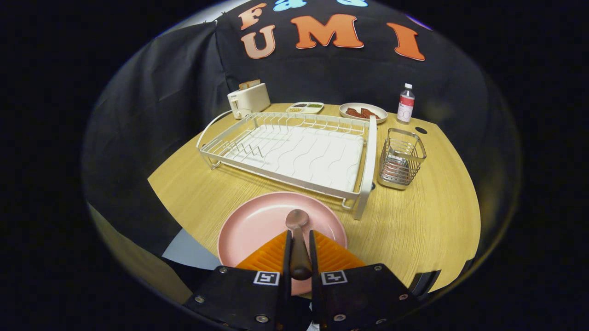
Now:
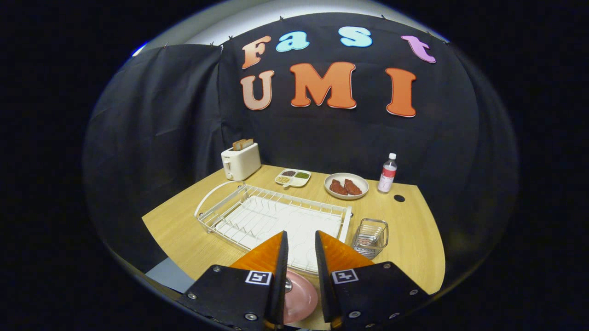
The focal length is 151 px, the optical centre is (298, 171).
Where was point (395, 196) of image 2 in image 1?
[416, 128]
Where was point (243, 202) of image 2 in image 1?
[252, 131]
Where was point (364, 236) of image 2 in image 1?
[392, 157]
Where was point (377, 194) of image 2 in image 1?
[396, 123]
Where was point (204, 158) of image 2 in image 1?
[211, 110]
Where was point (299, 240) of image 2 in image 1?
[317, 159]
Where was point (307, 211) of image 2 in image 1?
[324, 134]
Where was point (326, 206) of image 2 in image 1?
[344, 120]
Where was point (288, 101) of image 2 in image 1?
[293, 45]
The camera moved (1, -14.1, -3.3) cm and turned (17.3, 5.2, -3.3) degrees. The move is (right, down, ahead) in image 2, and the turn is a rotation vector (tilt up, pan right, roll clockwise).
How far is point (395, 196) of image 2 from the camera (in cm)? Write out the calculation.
In image 1: (416, 128)
Lens distortion: too large to triangulate
Depth ≈ 54.6 cm
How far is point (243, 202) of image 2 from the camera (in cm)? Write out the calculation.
In image 1: (252, 131)
Lens distortion: too large to triangulate
Depth ≈ 53.0 cm
